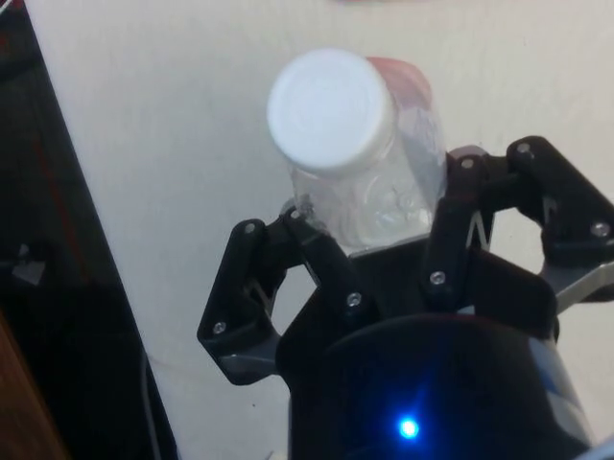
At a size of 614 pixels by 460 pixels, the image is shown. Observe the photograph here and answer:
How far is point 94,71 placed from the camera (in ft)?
1.77

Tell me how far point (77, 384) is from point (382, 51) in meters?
1.37

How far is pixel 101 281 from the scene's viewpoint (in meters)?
1.74

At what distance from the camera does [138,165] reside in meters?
0.59

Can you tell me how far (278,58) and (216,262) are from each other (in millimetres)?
235

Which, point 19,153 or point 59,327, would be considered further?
point 59,327

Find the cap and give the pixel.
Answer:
(332,110)

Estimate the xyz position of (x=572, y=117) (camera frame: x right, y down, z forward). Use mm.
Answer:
(227, -106, 508)

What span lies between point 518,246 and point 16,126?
4.387ft

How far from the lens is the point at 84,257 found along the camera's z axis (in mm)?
1705

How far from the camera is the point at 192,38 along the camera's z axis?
0.51 meters

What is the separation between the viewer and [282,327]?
2.214ft

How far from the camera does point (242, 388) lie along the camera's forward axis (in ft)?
2.43

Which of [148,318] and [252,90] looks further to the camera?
[148,318]

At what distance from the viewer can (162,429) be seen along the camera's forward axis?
82.5cm

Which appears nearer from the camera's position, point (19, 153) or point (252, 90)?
point (252, 90)

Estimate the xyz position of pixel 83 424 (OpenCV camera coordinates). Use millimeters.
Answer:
(-547, 446, 1431)

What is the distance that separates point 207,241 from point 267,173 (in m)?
0.11
